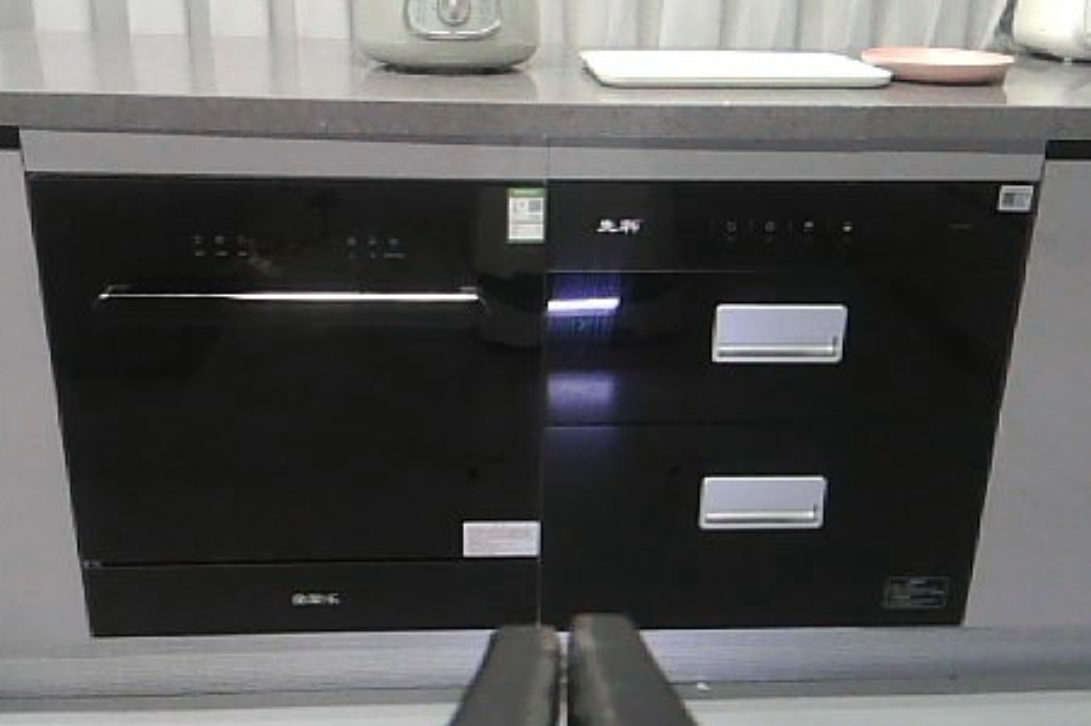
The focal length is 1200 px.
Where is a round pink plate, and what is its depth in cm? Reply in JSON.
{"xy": [937, 63], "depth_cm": 153.7}
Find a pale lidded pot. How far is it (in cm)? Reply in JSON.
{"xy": [442, 8], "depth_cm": 146.9}
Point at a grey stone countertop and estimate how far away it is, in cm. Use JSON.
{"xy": [174, 102], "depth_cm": 131.6}
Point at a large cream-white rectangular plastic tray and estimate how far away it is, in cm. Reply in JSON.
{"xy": [732, 68], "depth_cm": 156.4}
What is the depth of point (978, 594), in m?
1.649
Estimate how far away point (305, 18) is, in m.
1.895
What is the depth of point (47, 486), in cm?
149.3
